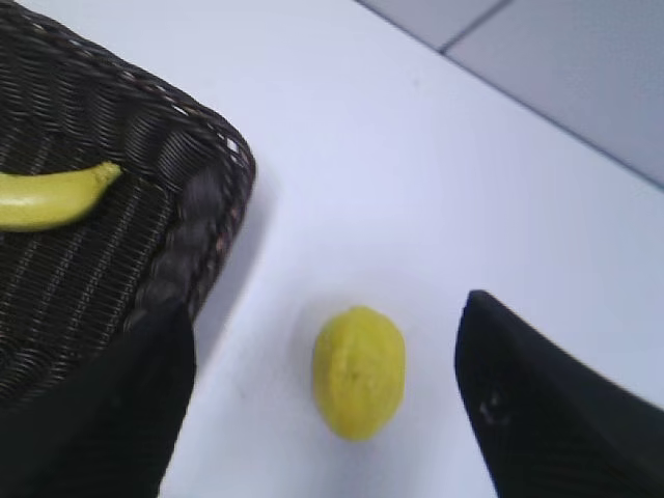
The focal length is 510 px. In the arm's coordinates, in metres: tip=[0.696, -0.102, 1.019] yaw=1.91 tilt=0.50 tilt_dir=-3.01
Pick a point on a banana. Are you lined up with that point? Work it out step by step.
Banana: at (37, 202)
Spot straight below the gripper: (285, 288)
Error right in the image ≈ -0.148 m
Error up in the image ≈ 0.055 m
Image right, in the arm's axes = (cos(yaw), sin(yaw)) = (cos(1.91), sin(1.91)) = (-0.333, 0.943)
Image up, in the arm's axes = (-sin(yaw), cos(yaw)) = (-0.943, -0.333)
Move = error right * image right + error up * image up = -0.148 * (-0.333, 0.943) + 0.055 * (-0.943, -0.333) = (-0.003, -0.158) m
Target = tip + move = (0.696, -0.102) + (-0.003, -0.158) = (0.693, -0.260) m
Distance to move = sqrt((-0.003)^2 + (-0.158)^2) = 0.158 m
Lined up (within 0.02 m)? 0.158 >= 0.02, so no
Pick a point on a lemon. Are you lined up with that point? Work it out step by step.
Lemon: at (360, 350)
Spot straight below the gripper: (285, 288)
Error right in the image ≈ 0.043 m
Error up in the image ≈ -0.034 m
Image right, in the arm's axes = (cos(yaw), sin(yaw)) = (cos(1.91), sin(1.91)) = (-0.333, 0.943)
Image up, in the arm's axes = (-sin(yaw), cos(yaw)) = (-0.943, -0.333)
Move = error right * image right + error up * image up = 0.043 * (-0.333, 0.943) + (-0.034) * (-0.943, -0.333) = (0.018, 0.052) m
Target = tip + move = (0.696, -0.102) + (0.018, 0.052) = (0.714, -0.050) m
Distance to move = sqrt(0.018^2 + 0.052^2) = 0.055 m
Lined up (within 0.02 m)? 0.055 >= 0.02, so no
